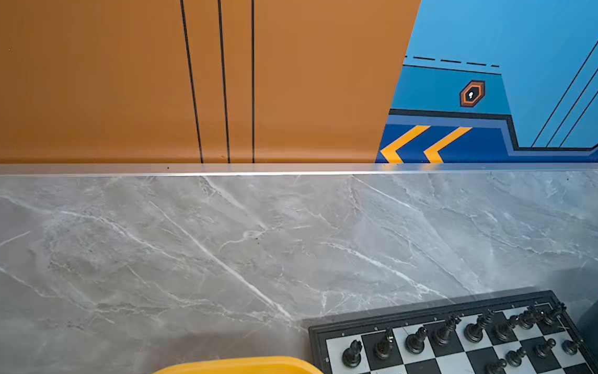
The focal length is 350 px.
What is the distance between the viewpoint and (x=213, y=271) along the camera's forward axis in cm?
40.3

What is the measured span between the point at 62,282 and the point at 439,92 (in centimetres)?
52.4

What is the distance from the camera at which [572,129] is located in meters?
0.619

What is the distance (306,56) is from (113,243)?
1.004 ft

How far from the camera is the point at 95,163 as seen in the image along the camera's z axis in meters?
0.514

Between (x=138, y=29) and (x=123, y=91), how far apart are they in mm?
76

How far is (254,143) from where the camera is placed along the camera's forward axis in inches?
21.67

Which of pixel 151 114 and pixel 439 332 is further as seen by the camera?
pixel 151 114

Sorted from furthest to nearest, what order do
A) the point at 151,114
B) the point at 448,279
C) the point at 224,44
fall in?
1. the point at 151,114
2. the point at 224,44
3. the point at 448,279

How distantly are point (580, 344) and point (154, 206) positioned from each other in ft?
1.723

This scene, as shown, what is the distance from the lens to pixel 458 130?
58.6cm

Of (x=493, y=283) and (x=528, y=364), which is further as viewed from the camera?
(x=493, y=283)

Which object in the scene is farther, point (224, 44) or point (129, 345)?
point (224, 44)

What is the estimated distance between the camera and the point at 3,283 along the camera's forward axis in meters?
0.380

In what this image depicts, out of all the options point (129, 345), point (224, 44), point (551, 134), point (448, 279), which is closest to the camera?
point (129, 345)

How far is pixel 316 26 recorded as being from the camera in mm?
453

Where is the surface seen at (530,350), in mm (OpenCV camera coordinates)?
(254, 167, 334)

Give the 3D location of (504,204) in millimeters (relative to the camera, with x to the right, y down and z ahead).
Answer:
(339, 26, 531)

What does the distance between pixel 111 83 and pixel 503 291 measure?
0.539 m

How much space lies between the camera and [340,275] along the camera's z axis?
412 millimetres

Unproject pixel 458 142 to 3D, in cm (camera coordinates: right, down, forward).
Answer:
(28.7, -7.4, 60.1)

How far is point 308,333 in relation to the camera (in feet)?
1.111

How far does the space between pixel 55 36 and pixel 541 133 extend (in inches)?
28.76
